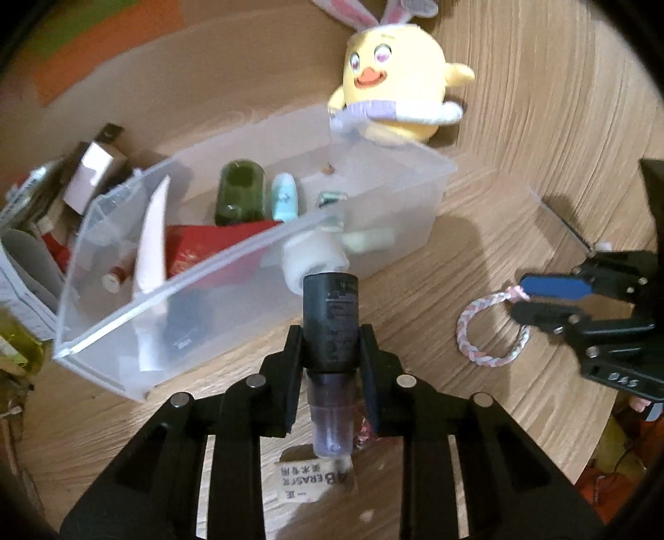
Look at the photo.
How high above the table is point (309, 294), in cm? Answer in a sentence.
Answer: It's 5.1 centimeters up.
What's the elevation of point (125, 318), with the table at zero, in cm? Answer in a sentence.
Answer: It's 7.4 centimeters up.
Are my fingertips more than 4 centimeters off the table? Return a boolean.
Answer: False.
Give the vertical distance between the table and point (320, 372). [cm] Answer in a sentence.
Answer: It's 3.7 centimeters up.
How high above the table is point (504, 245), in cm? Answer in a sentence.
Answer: It's 0.0 centimeters up.
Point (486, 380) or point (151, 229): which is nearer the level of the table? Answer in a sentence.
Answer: Point (486, 380) is lower.
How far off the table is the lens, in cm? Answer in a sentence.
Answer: It's 14.5 centimeters up.
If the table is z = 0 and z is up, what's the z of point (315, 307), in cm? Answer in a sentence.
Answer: Its height is 4.9 centimeters.
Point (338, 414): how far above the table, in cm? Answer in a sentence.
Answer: It's 2.6 centimeters up.
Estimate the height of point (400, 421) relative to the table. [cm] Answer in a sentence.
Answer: Its height is 6.4 centimeters.
